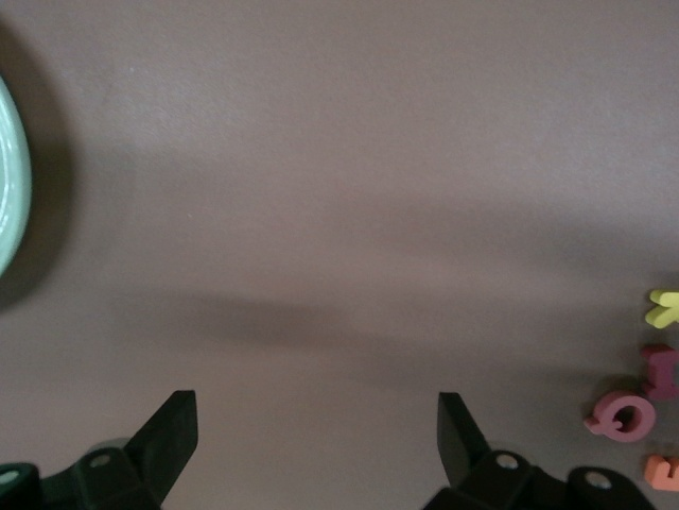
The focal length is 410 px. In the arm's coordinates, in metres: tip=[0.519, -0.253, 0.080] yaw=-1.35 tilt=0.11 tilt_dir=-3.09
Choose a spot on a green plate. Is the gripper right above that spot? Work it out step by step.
Green plate: pixel (15, 164)
Where the gripper would land: (328, 333)
Gap right in the picture ≈ -0.151 m
Gap up in the picture ≈ 0.103 m
Picture right, in the arm's axes = (cos(yaw), sin(yaw)) = (cos(-1.35), sin(-1.35)) = (0.219, -0.976)
Picture up, in the arm's axes = (-sin(yaw), cos(yaw)) = (0.976, 0.219)
Move = gap right · picture right + gap up · picture up = -0.151 · (0.219, -0.976) + 0.103 · (0.976, 0.219) = (0.067, 0.170) m
Target = tip + move = (0.519, -0.253) + (0.067, 0.170) = (0.586, -0.083) m
Length of the move = √(0.067² + 0.170²) = 0.183 m
Lined up (within 0.02 m)? 0.183 ≥ 0.02, so no
